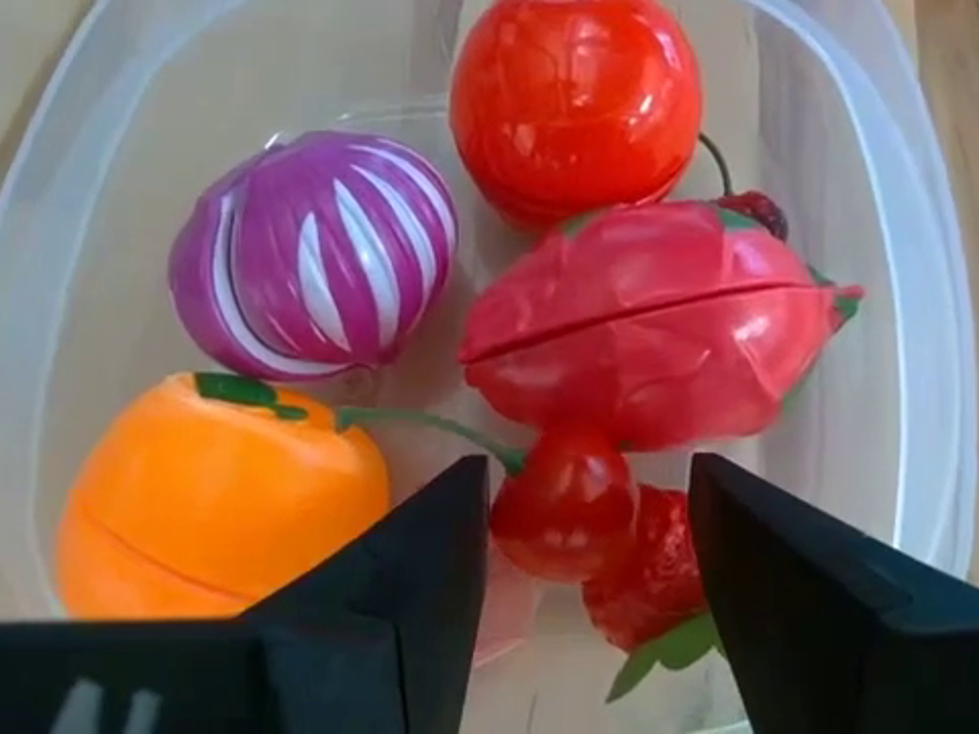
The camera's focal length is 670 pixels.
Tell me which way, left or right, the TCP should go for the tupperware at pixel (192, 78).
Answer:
left
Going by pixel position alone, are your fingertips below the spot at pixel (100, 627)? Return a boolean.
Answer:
False
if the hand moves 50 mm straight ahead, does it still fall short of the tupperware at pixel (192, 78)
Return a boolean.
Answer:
True
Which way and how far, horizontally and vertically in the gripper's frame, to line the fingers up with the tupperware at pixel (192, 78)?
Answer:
Left by 108 mm and up by 67 mm
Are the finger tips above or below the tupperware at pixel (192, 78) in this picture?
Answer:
Below
